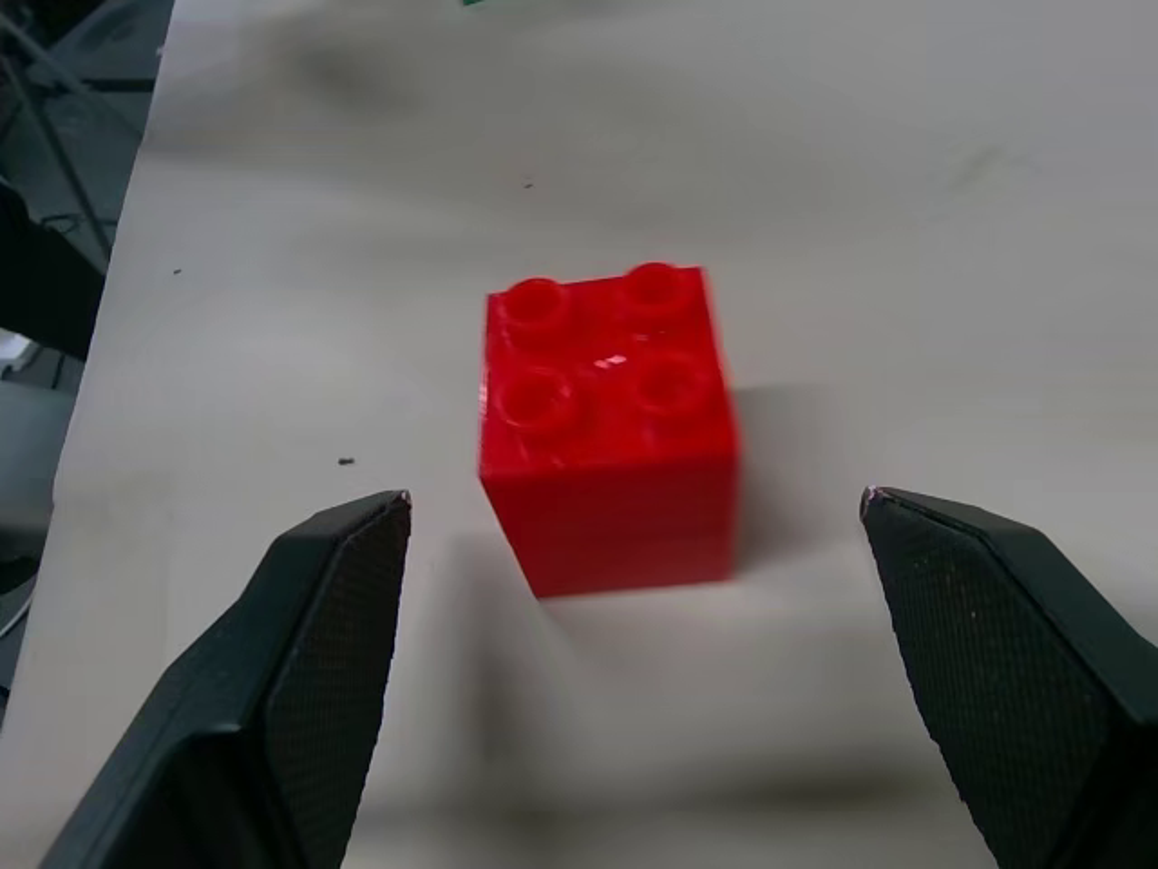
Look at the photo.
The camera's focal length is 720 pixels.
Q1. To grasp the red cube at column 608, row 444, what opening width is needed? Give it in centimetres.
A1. 3.1 centimetres

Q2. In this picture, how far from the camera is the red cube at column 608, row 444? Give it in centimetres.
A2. 8.8 centimetres

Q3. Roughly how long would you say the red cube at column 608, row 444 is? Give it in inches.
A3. 1.8 inches

